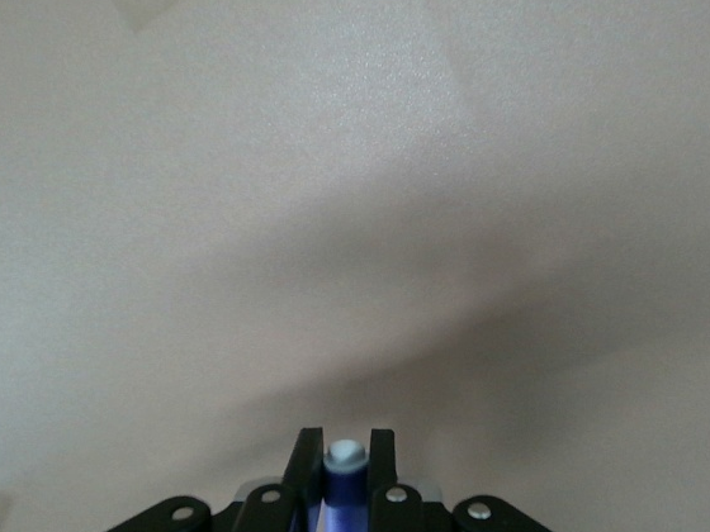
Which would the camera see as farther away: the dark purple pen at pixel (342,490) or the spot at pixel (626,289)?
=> spot at pixel (626,289)
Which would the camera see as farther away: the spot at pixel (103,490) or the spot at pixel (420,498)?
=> spot at pixel (103,490)
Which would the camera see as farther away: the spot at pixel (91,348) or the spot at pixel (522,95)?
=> spot at pixel (91,348)
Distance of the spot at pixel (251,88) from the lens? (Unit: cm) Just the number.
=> 18.7
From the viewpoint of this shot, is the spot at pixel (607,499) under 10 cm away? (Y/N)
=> N.
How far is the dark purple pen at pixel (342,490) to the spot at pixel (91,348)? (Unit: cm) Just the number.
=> 13.8
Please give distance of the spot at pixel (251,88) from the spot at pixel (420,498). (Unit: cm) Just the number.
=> 15.2
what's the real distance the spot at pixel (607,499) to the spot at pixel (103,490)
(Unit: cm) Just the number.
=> 22.8
